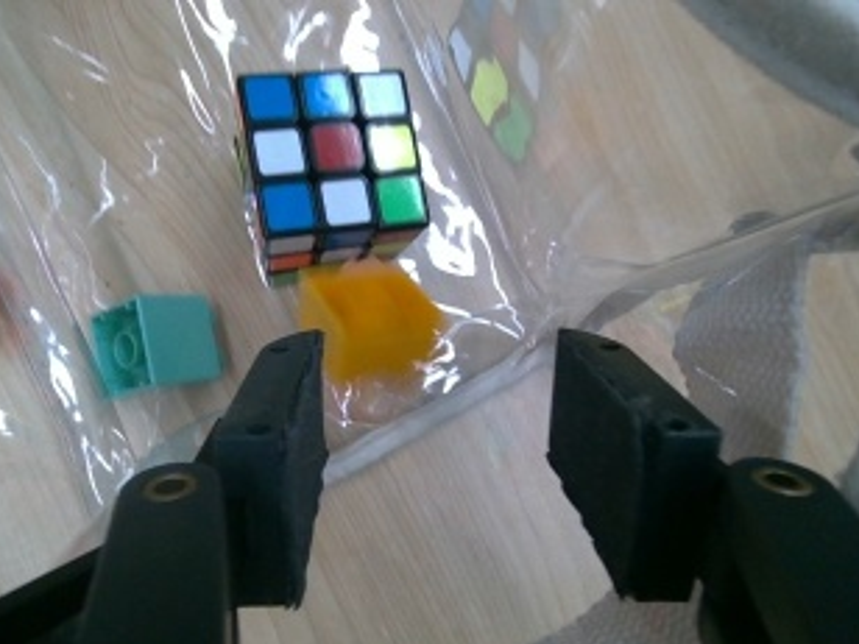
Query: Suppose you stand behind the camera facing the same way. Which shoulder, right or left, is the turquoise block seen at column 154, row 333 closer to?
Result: Left
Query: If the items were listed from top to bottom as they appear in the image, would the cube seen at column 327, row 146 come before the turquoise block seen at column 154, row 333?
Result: Yes
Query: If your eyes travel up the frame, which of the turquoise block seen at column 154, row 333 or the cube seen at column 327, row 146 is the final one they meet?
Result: The cube
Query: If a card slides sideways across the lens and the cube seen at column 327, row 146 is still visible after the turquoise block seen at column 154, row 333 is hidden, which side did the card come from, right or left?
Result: Left
